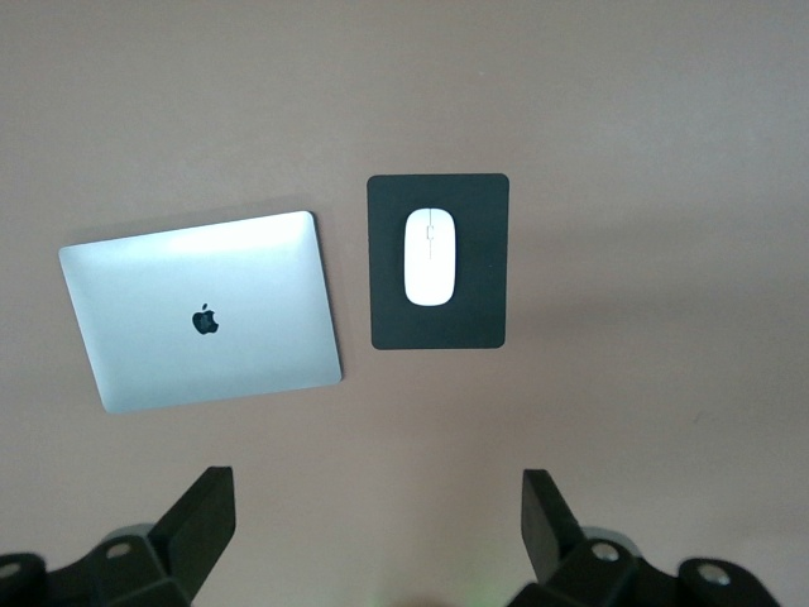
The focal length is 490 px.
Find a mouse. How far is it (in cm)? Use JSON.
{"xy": [430, 257], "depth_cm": 56.7}
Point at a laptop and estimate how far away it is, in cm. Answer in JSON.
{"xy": [204, 310], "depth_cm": 58.8}
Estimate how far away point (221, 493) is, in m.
0.142
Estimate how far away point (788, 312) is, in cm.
60.6
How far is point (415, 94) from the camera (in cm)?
54.7
